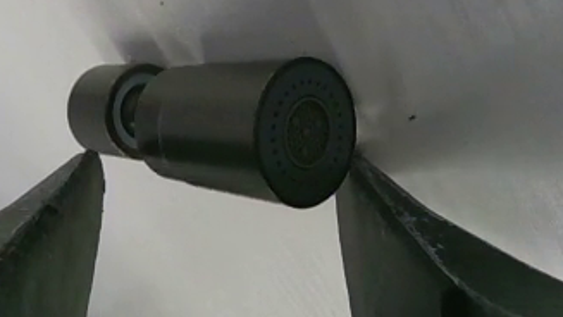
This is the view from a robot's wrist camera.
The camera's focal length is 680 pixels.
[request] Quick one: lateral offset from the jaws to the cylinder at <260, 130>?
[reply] right by 0.007 meters
